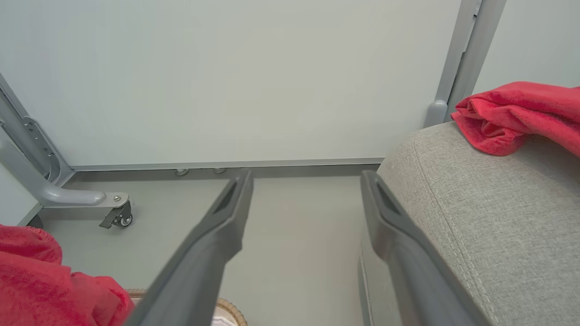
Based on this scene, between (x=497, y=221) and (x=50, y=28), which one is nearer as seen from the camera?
(x=497, y=221)

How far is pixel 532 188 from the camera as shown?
0.221 metres

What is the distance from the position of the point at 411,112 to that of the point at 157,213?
2.177 feet

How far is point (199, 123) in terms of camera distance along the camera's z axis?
0.639 m

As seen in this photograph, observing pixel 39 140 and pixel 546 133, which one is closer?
pixel 546 133

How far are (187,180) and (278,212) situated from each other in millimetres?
301

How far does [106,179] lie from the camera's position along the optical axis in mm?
813

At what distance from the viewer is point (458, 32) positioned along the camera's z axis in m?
0.487

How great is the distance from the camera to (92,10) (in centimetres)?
48.9

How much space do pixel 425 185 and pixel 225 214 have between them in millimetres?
246

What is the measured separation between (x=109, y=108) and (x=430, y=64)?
705 millimetres

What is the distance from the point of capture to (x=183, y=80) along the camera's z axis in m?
0.573

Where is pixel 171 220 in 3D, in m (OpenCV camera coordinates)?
(-0.291, 0.143, 0.678)

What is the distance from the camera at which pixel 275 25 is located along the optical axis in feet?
1.627

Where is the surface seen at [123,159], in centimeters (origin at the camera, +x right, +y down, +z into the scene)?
(-44.1, -0.8, 72.2)

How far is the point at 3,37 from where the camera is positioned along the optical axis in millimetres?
523

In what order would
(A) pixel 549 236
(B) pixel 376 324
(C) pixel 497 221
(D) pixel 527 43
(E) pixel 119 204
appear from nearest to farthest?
1. (A) pixel 549 236
2. (C) pixel 497 221
3. (B) pixel 376 324
4. (D) pixel 527 43
5. (E) pixel 119 204

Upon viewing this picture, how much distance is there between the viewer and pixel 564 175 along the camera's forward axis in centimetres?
22.1

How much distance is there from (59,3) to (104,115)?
239 mm

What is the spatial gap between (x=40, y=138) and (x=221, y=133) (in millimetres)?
464

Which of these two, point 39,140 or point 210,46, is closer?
point 210,46

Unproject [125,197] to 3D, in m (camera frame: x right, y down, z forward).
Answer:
(-0.387, 0.082, 0.646)

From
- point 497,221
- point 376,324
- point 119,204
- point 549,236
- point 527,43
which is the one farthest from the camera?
point 119,204
